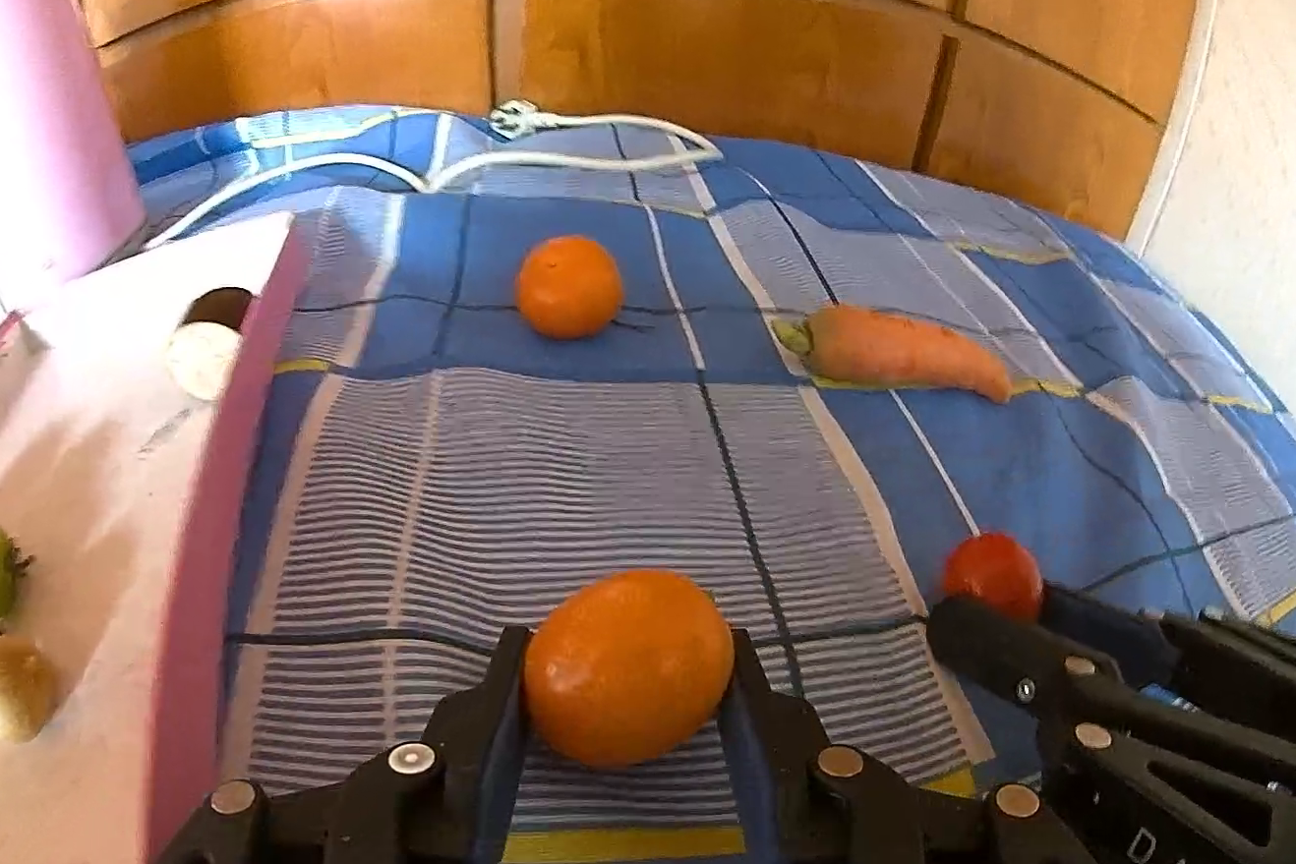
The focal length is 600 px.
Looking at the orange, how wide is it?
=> About 39 mm.
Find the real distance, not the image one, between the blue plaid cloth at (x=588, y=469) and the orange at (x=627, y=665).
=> About 89 mm.
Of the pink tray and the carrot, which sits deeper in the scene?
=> The carrot.
